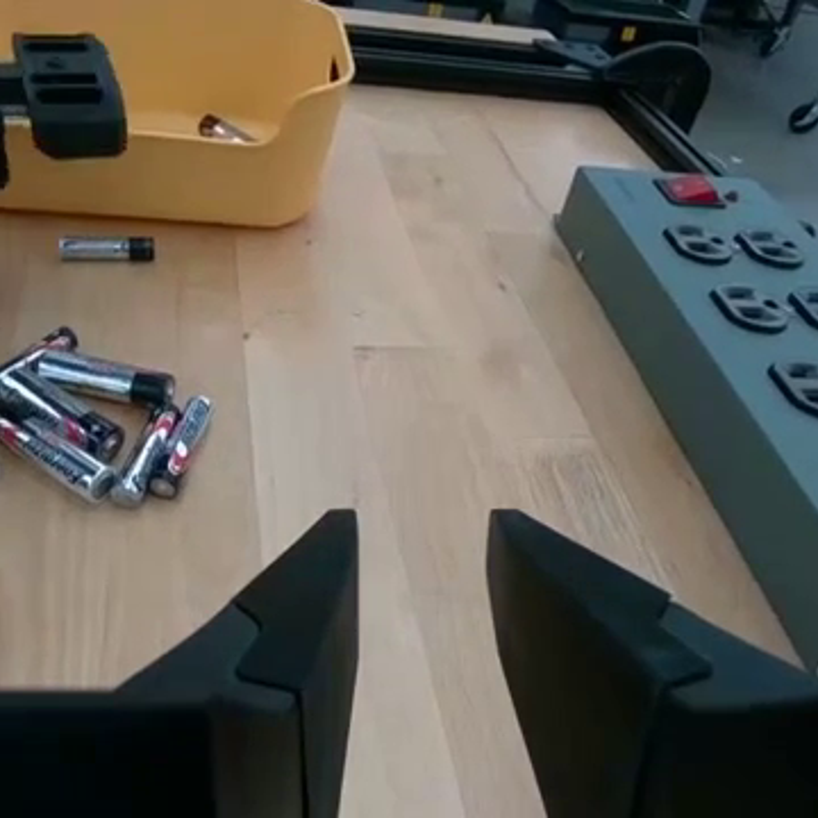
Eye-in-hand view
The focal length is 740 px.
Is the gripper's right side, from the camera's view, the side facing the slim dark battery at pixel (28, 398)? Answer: no
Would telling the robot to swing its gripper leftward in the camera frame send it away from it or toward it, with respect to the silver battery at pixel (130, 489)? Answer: toward it
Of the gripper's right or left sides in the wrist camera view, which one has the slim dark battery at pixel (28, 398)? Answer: left
